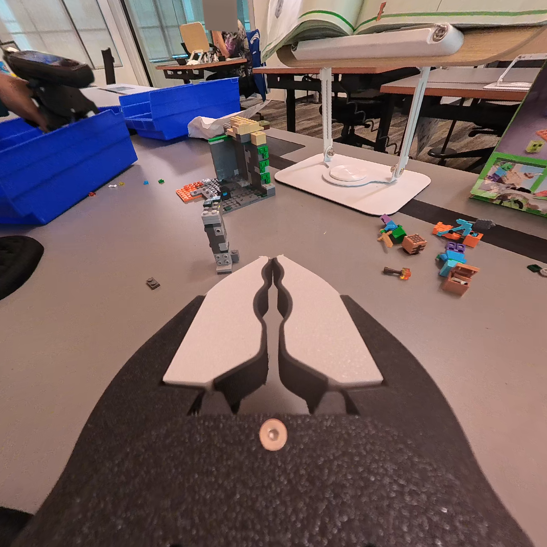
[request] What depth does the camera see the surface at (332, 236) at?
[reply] about 0.288 meters
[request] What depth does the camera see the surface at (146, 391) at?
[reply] about 0.061 meters
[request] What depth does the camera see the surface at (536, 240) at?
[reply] about 0.256 meters
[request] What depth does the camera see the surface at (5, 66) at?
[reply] about 1.921 meters
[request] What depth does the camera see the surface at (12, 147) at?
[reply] about 0.301 meters
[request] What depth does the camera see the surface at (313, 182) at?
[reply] about 0.392 meters
